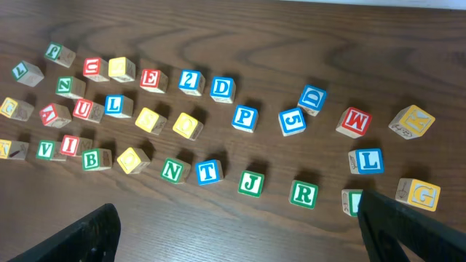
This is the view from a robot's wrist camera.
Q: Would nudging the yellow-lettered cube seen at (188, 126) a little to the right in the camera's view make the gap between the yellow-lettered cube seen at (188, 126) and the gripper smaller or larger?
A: smaller
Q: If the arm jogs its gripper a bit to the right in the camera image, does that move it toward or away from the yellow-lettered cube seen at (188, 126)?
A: away from
